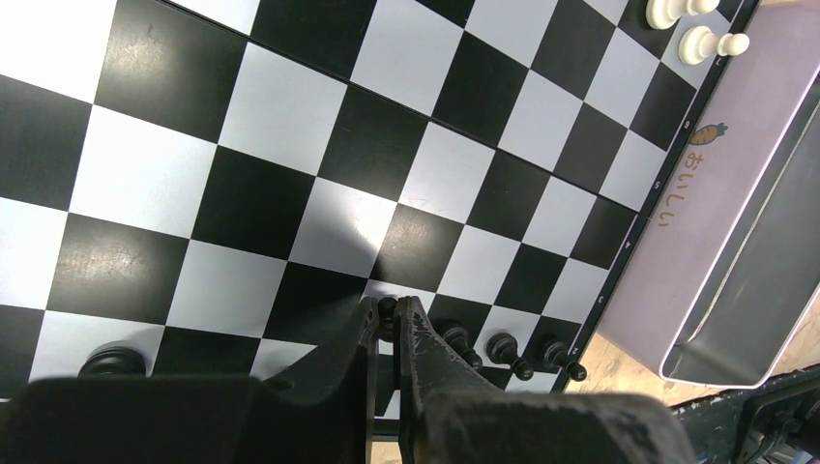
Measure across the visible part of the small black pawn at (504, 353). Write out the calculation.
Real span ≈ 2.2 cm
Opposite edges: (494, 336), (520, 379)
Span in pixels = √((520 - 494)² + (379 - 336)²) = 50 px
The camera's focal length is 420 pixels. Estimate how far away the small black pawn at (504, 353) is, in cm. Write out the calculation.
Depth = focal length · real span / span in pixels = 420 · 2.2 / 50 = 18.5 cm
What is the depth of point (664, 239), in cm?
21.1
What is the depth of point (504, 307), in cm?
19.3
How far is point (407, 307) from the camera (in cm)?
12.8
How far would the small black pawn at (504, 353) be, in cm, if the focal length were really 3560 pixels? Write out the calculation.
Depth = focal length · real span / span in pixels = 3560 · 2.2 / 50 = 156.6 cm
